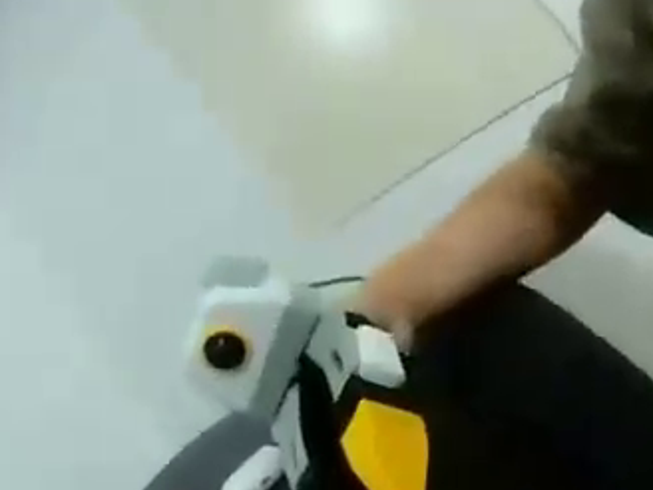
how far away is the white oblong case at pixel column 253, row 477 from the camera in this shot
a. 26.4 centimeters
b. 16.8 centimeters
a.
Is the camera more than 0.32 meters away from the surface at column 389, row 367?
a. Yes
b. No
b.
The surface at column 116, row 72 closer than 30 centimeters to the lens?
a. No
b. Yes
a.
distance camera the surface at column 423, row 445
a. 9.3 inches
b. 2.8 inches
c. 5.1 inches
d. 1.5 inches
c.
